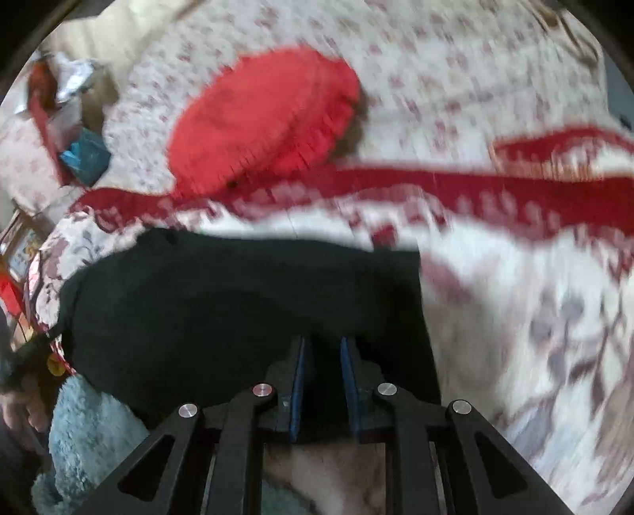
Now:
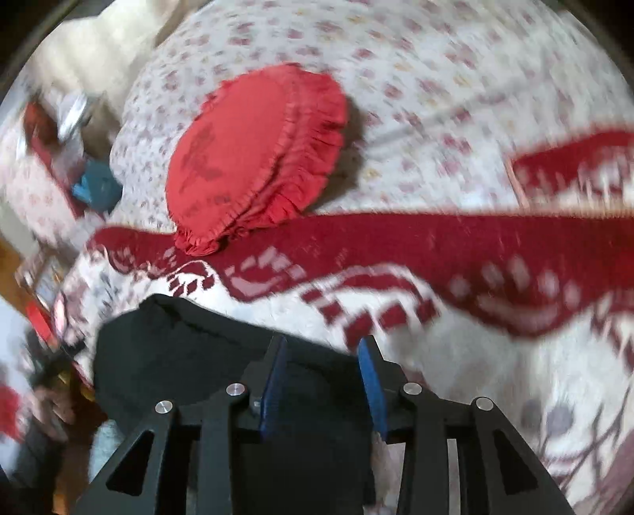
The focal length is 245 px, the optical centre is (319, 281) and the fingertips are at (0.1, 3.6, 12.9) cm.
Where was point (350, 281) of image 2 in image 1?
[368, 198]
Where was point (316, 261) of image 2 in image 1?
[333, 186]
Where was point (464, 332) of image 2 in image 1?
[476, 236]
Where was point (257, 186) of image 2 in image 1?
[273, 137]
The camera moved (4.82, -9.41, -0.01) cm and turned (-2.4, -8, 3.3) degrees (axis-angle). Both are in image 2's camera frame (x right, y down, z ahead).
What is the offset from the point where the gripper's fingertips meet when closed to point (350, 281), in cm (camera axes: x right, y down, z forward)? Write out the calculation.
Same point in image 1: (368, 198)
Lens distortion: small
Without the rotation = (368, 198) rotated by (2.4, 8, -3.3) degrees = (400, 179)
Parallax in y = 179 − 281 = -102 px
Pixels from centre = 179 − 281 = -102 px
Depth = (focal length × move down − pixels from centre × move ahead) ÷ parallax = (245 × (-9.41) − (-102) × (-0.01)) ÷ (-102) = (-2305.45 − 1.02) ÷ (-102) = -2306.47 ÷ (-102) = 22.6 cm
Right of the camera = (x − centre x) × depth ÷ focal length = (350 − 319) × 22.6 ÷ 245 = 2.9 cm
Down from the camera = (y − centre y) × depth ÷ focal length = (281 − 281) × 22.6 ÷ 245 = 0.0 cm
From the fingertips = (right, down, depth) − fingertips = (2.9, 0.0, 22.6) − (0.1, 3.6, 12.9) = (2.8, -3.6, 9.7) cm
Between the fingers? no
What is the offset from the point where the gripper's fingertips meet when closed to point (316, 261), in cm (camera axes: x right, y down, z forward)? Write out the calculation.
Same point in image 1: (333, 186)
Lens distortion: small
Without the rotation = (333, 186) rotated by (2.4, 8, -3.3) degrees = (362, 171)
Parallax in y = 171 − 261 = -90 px
Pixels from centre = 171 − 281 = -110 px
Depth = (focal length × move down − pixels from centre × move ahead) ÷ parallax = (245 × (-9.41) − (-110) × (-0.01)) ÷ (-90) = (-2305.45 − 1.1) ÷ (-90) = -2306.55 ÷ (-90) = 25.6 cm
Right of the camera = (x − centre x) × depth ÷ focal length = (316 − 319) × 25.6 ÷ 245 = -0.3 cm
Down from the camera = (y − centre y) × depth ÷ focal length = (261 − 281) × 25.6 ÷ 245 = -2.1 cm
From the fingertips = (right, down, depth) − fingertips = (-0.3, -2.1, 25.6) − (0.1, 3.6, 12.9) = (-0.4, -5.7, 12.7) cm
Between the fingers? no
